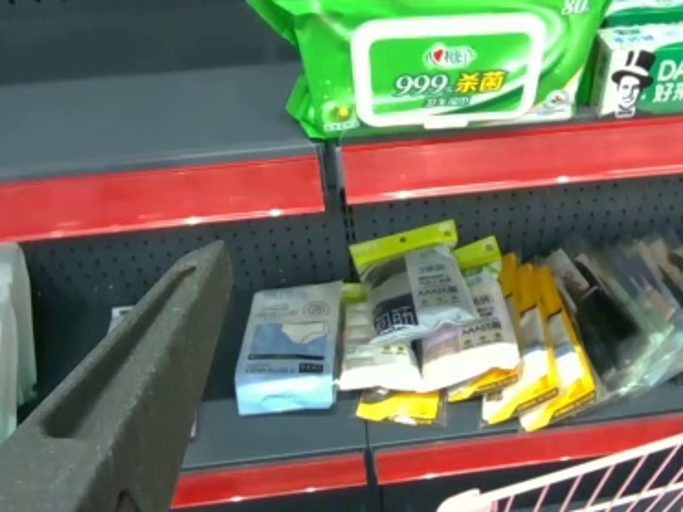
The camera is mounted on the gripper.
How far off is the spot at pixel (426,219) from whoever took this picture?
0.856 meters

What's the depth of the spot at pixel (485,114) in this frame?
0.388 meters

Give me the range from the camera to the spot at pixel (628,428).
0.727 meters

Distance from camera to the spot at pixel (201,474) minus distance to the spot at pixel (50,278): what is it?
-0.174 meters

